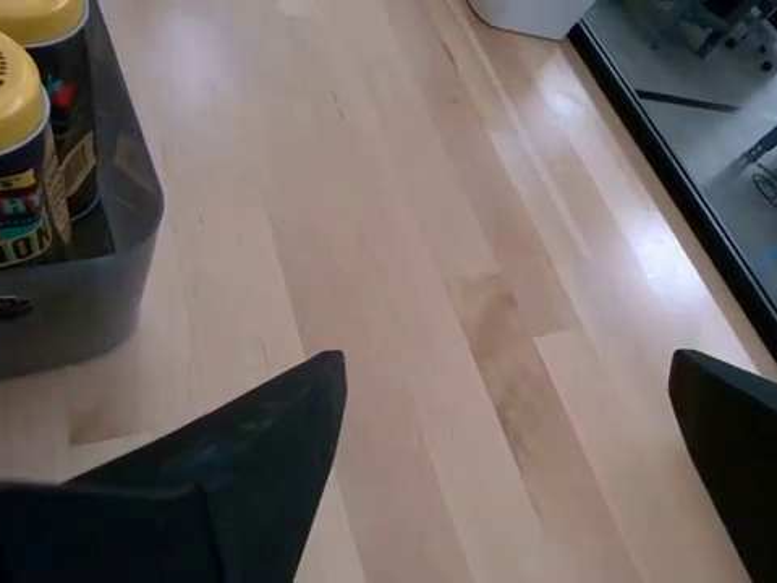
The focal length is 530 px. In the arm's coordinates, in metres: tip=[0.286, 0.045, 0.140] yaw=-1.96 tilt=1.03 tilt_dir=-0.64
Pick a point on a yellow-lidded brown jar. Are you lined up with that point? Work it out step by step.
Yellow-lidded brown jar: pixel (7, 201)
Going straight down, the gripper lands at: (347, 524)
Error right in the image: about -0.128 m
Error up in the image: about 0.058 m
Image right, in the arm's axes = (cos(yaw), sin(yaw)) = (cos(-1.96), sin(-1.96)) = (-0.379, -0.925)
Image up, in the arm's axes = (-sin(yaw), cos(yaw)) = (0.925, -0.379)
Move = error right * image right + error up * image up = -0.128 * (-0.379, -0.925) + 0.058 * (0.925, -0.379) = (0.102, 0.096) m
New position = tip + move = (0.286, 0.045) + (0.102, 0.096) = (0.388, 0.141) m
Distance to move = sqrt(0.102^2 + 0.096^2) = 0.140 m
Lined up (within 0.02 m)? 0.140 >= 0.02, so no
